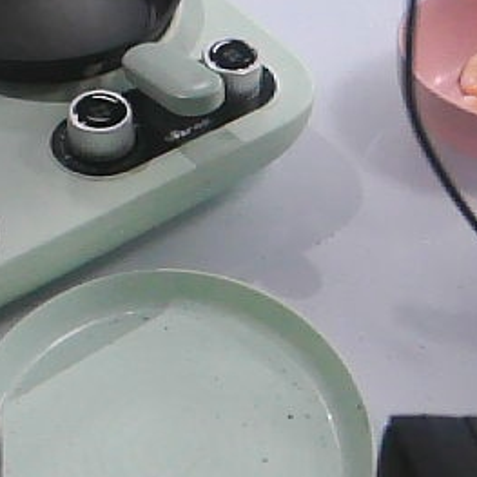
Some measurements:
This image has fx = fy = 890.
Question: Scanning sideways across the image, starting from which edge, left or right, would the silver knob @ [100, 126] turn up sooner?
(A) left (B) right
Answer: (A) left

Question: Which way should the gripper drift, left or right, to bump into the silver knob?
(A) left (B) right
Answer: (A) left

